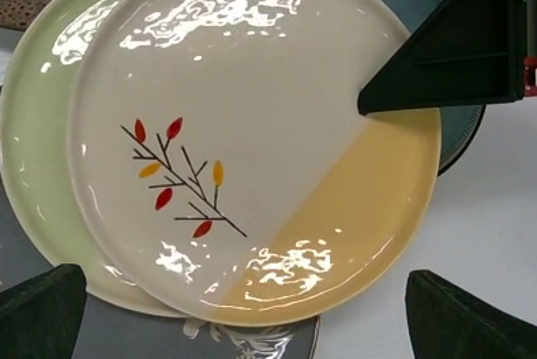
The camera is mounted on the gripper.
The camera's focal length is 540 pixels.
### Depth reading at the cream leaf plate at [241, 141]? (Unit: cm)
30.7 centimetres.

